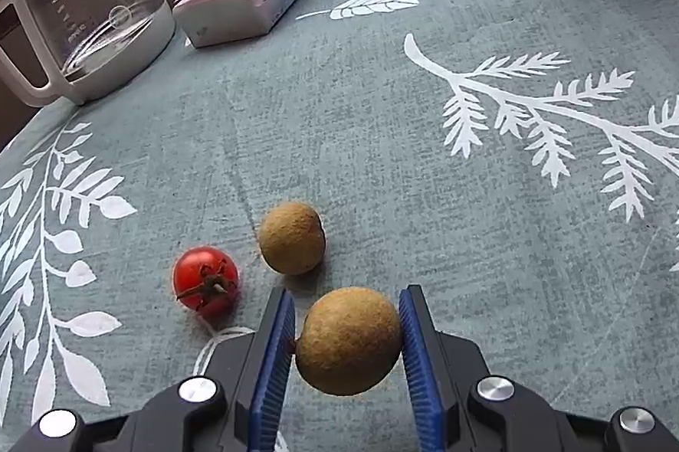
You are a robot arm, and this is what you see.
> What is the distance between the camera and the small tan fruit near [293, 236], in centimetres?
around 17.2 cm
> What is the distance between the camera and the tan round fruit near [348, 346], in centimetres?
around 10.4 cm
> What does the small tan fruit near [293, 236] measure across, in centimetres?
around 2.5 cm
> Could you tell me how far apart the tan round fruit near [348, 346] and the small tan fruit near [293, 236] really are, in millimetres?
around 73 mm
